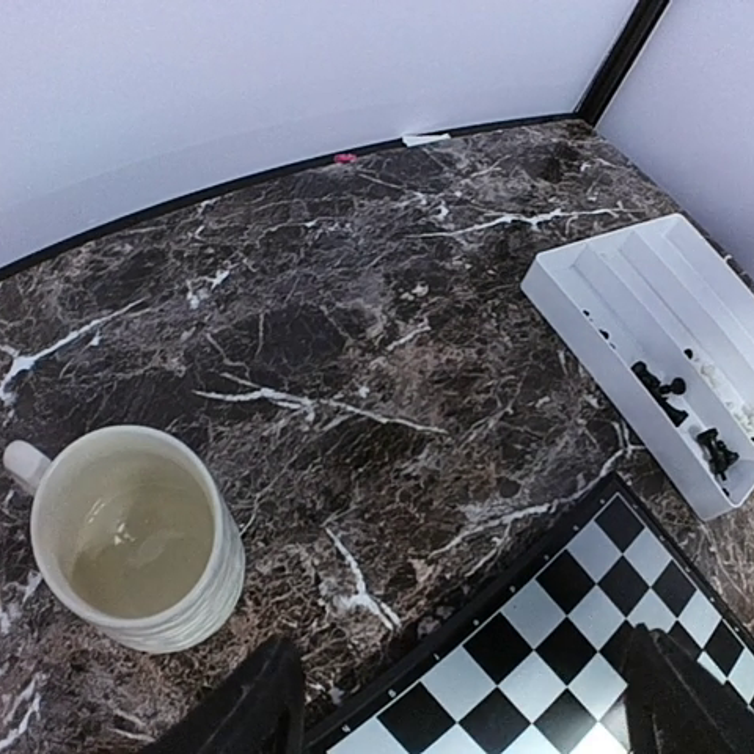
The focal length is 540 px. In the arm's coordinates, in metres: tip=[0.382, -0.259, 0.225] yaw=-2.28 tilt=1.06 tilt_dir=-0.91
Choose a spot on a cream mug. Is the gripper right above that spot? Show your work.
Cream mug: at (137, 541)
Where the gripper would land: (338, 689)
Gap right in the picture ~ -0.121 m
Gap up in the picture ~ 0.065 m
Picture right, in the arm's axes = (cos(yaw), sin(yaw)) = (cos(-2.28), sin(-2.28)) = (-0.651, -0.759)
Picture up, in the arm's axes = (-sin(yaw), cos(yaw)) = (0.759, -0.651)
Move = gap right * picture right + gap up * picture up = -0.121 * (-0.651, -0.759) + 0.065 * (0.759, -0.651) = (0.128, 0.050) m
Goal = tip + move = (0.382, -0.259) + (0.128, 0.050) = (0.510, -0.209) m
Distance to move = sqrt(0.128**2 + 0.050**2) = 0.137 m
Lined up (within 0.02 m)? 0.137 >= 0.02, so no
